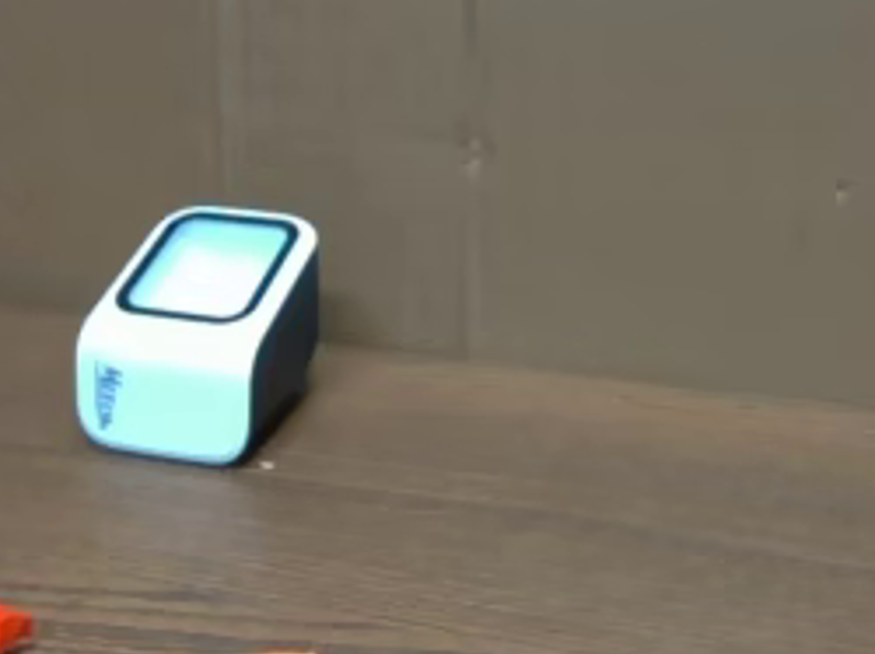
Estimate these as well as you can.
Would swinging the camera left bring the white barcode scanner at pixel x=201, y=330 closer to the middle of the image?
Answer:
yes
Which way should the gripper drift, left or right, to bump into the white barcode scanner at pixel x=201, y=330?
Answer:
left
